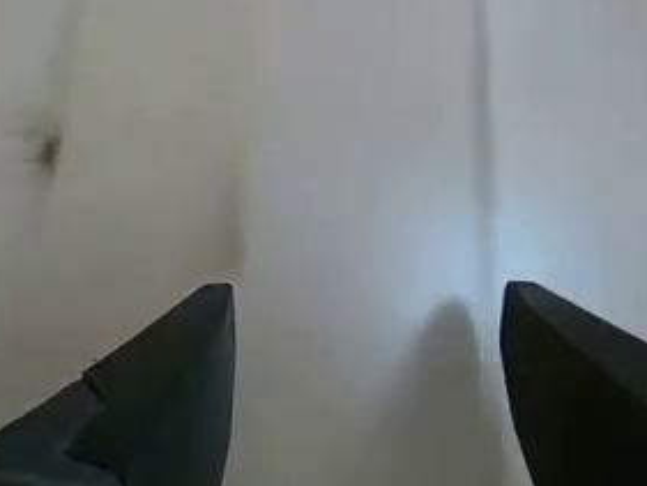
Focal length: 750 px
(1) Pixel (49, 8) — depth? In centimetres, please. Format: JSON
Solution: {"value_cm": 13.0}
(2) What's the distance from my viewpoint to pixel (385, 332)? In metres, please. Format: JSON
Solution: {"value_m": 0.126}
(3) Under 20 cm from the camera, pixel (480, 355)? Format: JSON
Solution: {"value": true}
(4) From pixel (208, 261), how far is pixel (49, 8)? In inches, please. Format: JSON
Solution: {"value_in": 2.1}
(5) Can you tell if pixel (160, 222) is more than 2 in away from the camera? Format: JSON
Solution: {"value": true}
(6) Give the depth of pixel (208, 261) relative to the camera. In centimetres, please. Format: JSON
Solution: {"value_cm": 12.5}
